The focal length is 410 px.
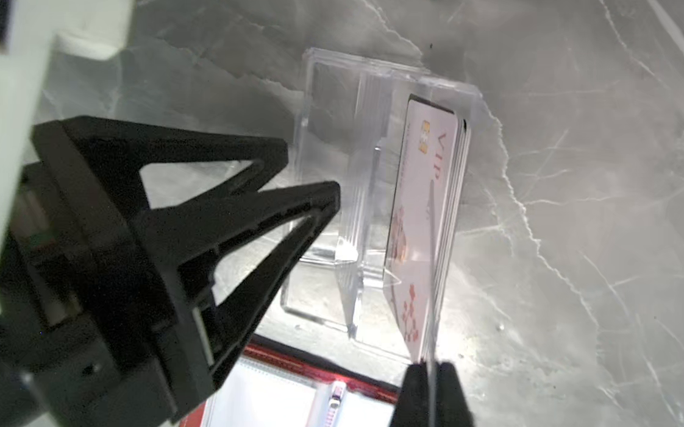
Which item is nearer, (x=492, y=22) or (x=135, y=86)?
(x=492, y=22)

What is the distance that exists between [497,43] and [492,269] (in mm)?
108

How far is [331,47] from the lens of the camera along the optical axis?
0.645 feet

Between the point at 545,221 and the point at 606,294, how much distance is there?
5.0cm

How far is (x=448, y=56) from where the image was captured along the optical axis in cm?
18.4

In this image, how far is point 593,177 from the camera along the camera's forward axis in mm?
185

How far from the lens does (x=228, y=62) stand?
21.2cm

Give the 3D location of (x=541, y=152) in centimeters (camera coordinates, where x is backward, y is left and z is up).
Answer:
(-18.7, -9.9, 2.8)

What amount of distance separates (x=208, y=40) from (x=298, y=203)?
101 millimetres

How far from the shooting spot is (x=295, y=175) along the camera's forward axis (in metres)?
0.220

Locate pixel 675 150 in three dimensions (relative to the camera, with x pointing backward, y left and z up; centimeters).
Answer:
(-17.1, -16.1, 2.8)

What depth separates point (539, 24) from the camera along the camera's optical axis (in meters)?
0.170

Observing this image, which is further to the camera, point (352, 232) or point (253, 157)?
point (352, 232)

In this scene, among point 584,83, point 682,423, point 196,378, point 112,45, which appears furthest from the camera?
point 682,423

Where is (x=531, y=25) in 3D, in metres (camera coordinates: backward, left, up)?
(-0.171, -0.088, 0.082)

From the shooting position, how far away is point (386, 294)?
0.226 meters

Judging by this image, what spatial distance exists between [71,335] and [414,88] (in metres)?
0.148

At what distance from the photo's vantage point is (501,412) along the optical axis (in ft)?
0.770

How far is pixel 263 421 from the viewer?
0.267m

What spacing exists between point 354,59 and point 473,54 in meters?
0.058

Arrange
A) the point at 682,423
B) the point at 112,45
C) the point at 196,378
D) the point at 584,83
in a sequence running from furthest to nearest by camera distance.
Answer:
the point at 682,423 > the point at 584,83 > the point at 196,378 > the point at 112,45

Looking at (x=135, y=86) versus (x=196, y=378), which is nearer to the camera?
(x=196, y=378)

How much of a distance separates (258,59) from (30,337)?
13.5 centimetres
